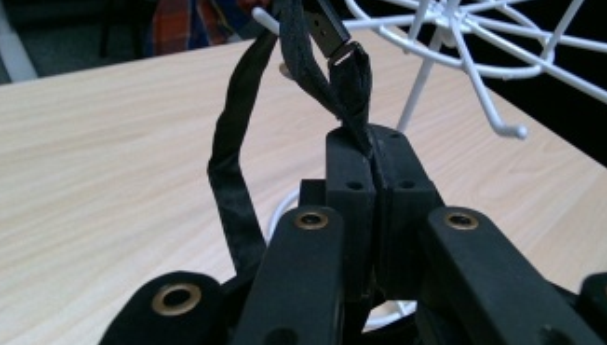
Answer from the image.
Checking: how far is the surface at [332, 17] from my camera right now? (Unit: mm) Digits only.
113

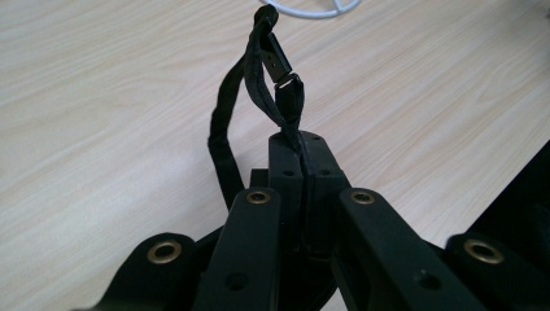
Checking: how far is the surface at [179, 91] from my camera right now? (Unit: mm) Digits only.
239

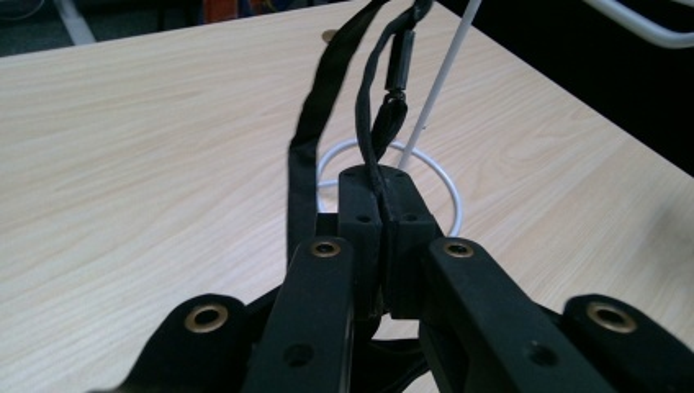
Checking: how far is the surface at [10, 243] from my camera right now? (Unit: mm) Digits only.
235

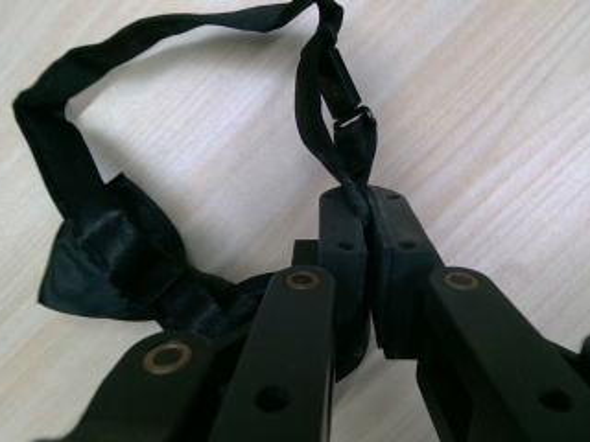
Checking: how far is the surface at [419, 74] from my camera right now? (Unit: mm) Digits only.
131

